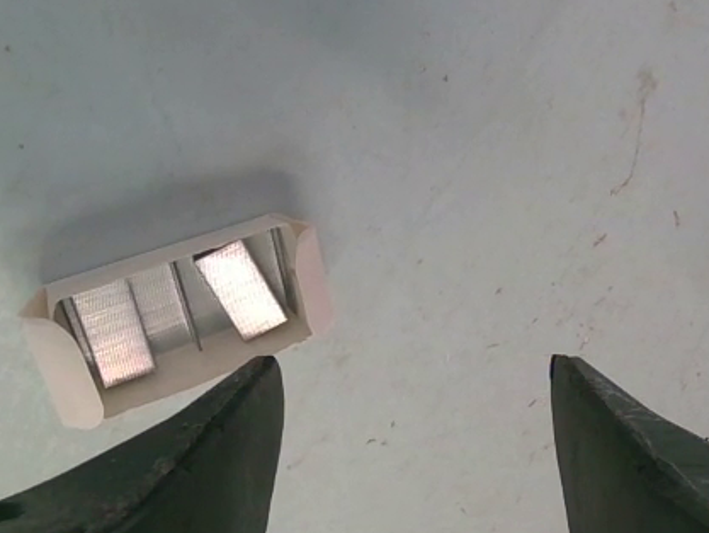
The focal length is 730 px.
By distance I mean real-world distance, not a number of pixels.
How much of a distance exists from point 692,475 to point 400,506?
0.176 meters

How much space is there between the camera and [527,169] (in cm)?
21.5

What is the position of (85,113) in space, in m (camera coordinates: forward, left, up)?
(0.157, 0.055, 0.031)

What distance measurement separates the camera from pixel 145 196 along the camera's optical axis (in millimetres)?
169

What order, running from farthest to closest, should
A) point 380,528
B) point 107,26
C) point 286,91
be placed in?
point 380,528, point 286,91, point 107,26

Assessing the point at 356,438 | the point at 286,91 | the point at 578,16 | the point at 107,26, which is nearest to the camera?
the point at 107,26

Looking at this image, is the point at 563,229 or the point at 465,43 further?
the point at 563,229

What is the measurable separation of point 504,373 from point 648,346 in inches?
2.80

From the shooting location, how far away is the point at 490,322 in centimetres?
23.2

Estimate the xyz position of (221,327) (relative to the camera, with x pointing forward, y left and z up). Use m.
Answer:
(0.186, 0.033, -0.015)

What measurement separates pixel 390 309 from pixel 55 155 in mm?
97

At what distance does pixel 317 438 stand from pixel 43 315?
9.2cm

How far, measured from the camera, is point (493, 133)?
0.672ft

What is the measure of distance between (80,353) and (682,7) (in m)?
0.196

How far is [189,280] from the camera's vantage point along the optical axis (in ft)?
0.584

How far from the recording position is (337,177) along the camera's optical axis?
0.189 meters

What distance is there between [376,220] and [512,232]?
0.160ft

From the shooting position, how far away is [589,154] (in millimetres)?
224

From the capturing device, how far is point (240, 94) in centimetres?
17.0

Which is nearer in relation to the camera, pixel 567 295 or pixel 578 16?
pixel 578 16

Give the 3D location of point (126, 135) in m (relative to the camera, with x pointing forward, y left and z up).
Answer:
(0.162, 0.048, 0.028)

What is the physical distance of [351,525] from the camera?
239 millimetres

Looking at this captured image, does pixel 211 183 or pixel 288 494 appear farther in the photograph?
pixel 288 494
